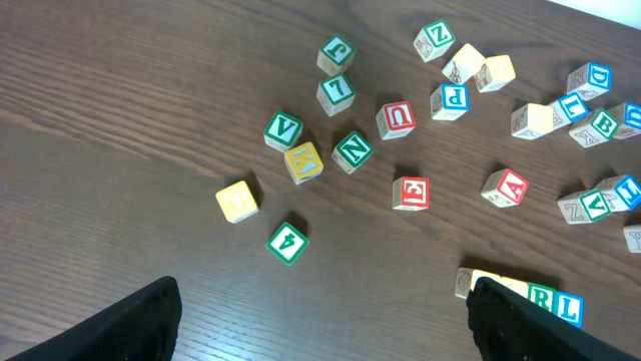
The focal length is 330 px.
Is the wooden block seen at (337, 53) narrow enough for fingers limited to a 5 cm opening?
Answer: yep
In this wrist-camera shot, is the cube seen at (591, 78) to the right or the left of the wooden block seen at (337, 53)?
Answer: right
